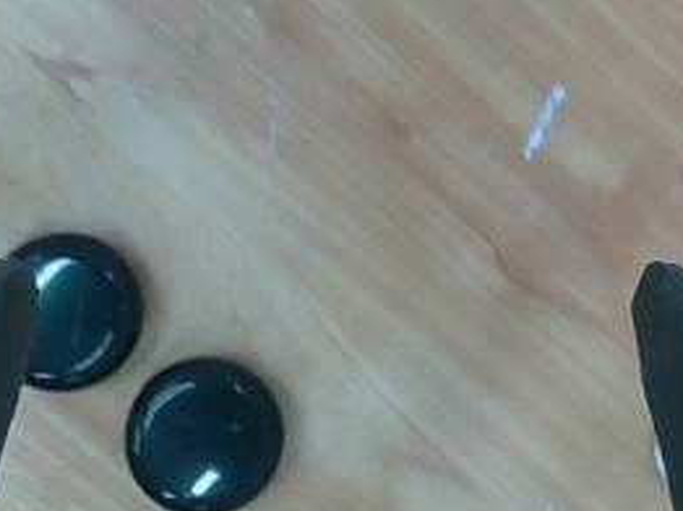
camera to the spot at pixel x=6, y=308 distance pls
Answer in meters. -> It's 0.145 meters away.
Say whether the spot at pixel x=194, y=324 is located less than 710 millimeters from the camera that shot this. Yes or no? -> yes
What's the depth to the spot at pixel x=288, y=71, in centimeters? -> About 33.2 centimeters from the camera.
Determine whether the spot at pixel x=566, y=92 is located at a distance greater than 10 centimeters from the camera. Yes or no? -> yes
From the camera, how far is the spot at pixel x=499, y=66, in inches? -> About 13.1 inches from the camera.
